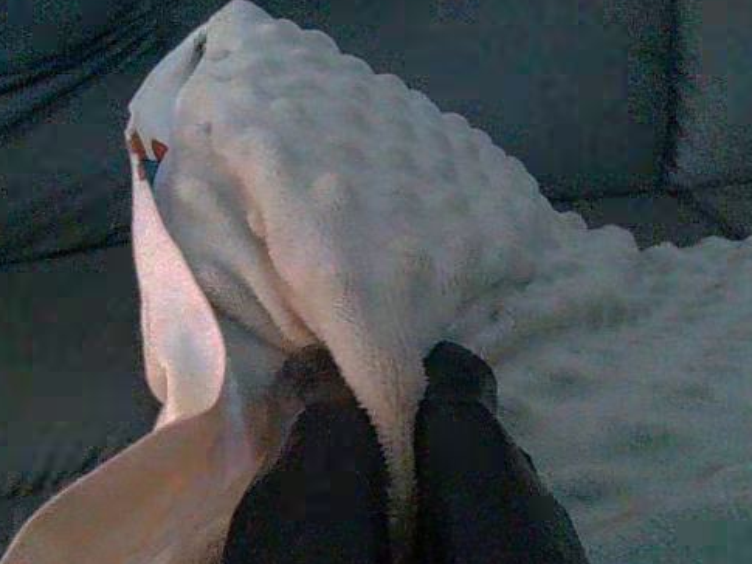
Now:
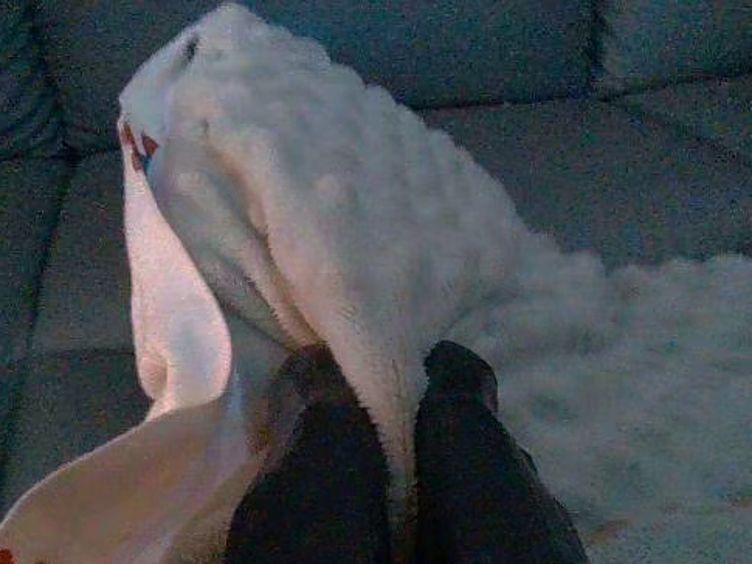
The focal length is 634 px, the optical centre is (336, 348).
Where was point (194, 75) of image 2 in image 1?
moved
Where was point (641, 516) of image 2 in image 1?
moved
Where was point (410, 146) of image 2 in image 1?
moved
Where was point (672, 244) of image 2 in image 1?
hidden
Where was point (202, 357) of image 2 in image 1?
moved
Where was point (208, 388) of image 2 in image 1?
moved
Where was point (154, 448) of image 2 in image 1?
moved
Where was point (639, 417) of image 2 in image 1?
out of view
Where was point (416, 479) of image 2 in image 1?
on the gripper
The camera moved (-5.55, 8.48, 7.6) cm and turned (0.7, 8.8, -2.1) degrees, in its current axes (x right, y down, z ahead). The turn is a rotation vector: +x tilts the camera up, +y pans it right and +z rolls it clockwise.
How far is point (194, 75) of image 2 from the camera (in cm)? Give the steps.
In image 1: it moved, so can't triangulate
Estimated depth ≈ 13.9 cm
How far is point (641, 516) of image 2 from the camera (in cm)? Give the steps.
In image 1: it moved, so can't triangulate
Estimated depth ≈ 9.1 cm
